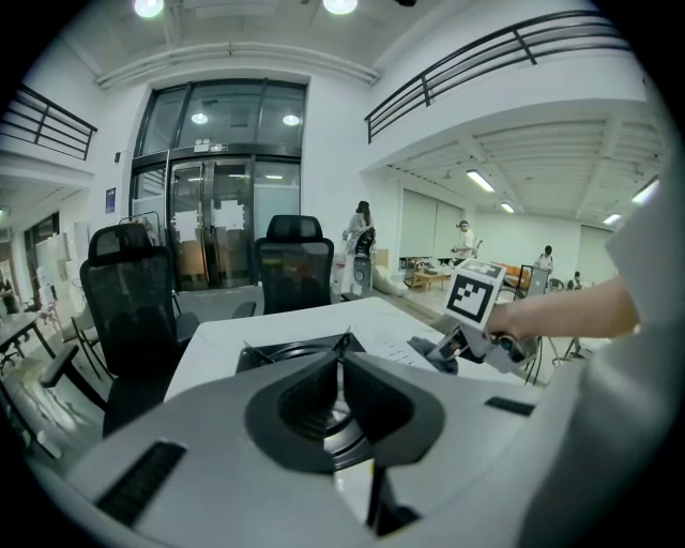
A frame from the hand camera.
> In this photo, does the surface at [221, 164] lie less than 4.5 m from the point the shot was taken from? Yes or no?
yes
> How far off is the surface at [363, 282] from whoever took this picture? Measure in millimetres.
Close to 2496 mm.
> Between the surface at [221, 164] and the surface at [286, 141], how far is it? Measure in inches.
About 50.7 in apart.
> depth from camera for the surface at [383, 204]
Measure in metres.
Maybe 3.402 m.
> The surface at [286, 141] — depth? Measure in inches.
Approximately 98.9 in.
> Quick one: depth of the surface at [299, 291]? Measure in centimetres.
That's 101.8 cm.
